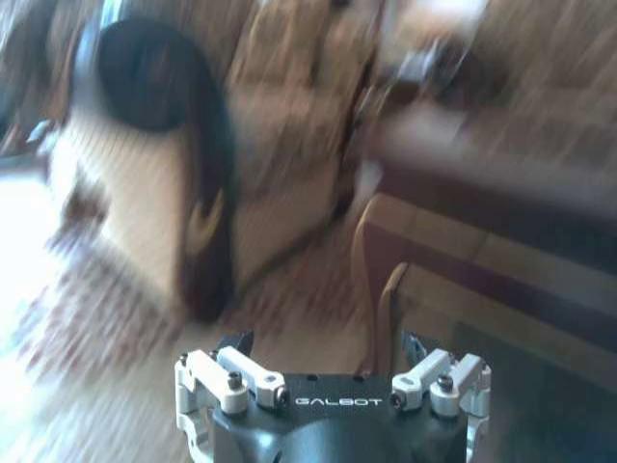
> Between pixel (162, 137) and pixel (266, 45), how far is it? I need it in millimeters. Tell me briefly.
The actual distance between pixel (266, 45) and pixel (162, 137) is close to 699 millimeters.
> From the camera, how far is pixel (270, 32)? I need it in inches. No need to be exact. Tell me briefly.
Pixel (270, 32) appears at a camera distance of 51 inches.
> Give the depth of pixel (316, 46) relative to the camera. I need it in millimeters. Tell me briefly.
Pixel (316, 46) lies at roughly 1304 millimeters from the camera.
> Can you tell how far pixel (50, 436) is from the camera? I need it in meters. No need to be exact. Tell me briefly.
From the viewpoint of this photo, pixel (50, 436) is 0.65 meters away.
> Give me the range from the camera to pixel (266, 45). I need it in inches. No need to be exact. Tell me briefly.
Seen from the camera, pixel (266, 45) lies at a depth of 51 inches.
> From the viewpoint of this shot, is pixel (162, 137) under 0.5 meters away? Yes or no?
No
